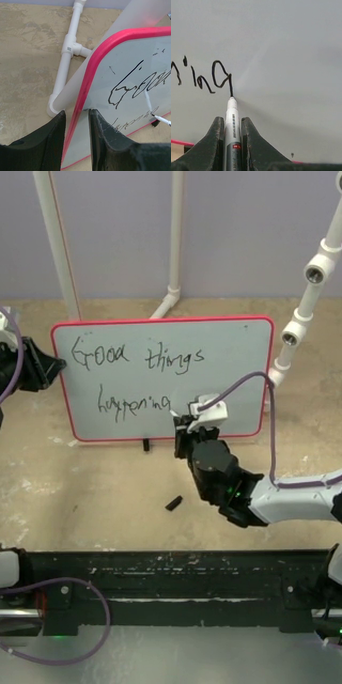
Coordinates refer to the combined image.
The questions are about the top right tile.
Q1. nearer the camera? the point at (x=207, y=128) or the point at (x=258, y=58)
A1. The point at (x=258, y=58).

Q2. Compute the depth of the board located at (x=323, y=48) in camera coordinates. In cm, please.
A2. About 16.1 centimetres.

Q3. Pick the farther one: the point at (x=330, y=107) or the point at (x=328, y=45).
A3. The point at (x=330, y=107).

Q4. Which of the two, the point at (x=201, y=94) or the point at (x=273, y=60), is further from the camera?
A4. The point at (x=201, y=94).

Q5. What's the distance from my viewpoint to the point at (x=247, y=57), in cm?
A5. About 17.7 centimetres.

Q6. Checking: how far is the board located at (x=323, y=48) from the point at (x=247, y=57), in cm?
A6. About 5.5 centimetres.

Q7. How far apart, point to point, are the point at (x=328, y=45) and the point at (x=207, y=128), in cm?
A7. About 14.8 centimetres.

